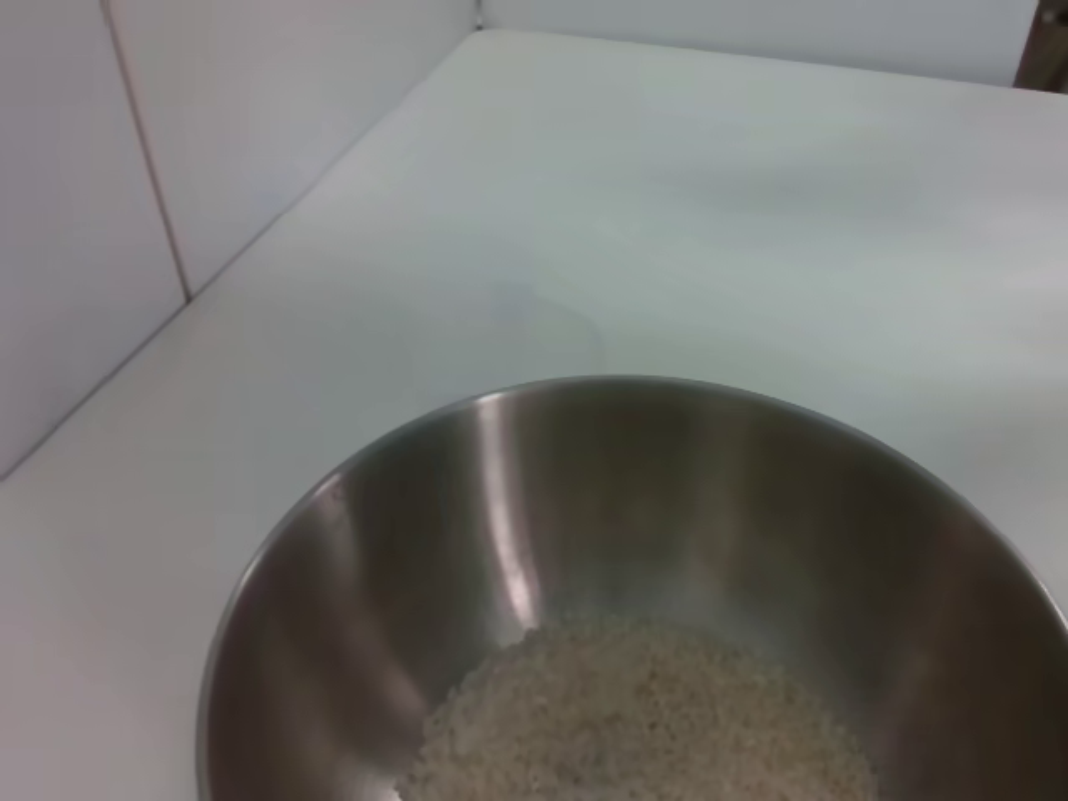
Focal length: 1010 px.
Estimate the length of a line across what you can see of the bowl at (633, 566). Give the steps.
Real size ≈ 22.7 cm
Edge pixels: (239, 589), (1042, 589)
Apparent size = 1042 - 239 = 803 px
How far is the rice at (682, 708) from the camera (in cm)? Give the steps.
Real size ≈ 12.9 cm
Edge pixels: (439, 708), (826, 708)
Apparent size = 826 - 439 = 387 px
Depth = focal length * real size / apparent size = 1010 * 12.9 / 387 = 33.7 cm
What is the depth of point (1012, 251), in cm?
55.7
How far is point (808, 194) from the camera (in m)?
0.609
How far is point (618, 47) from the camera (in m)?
0.777
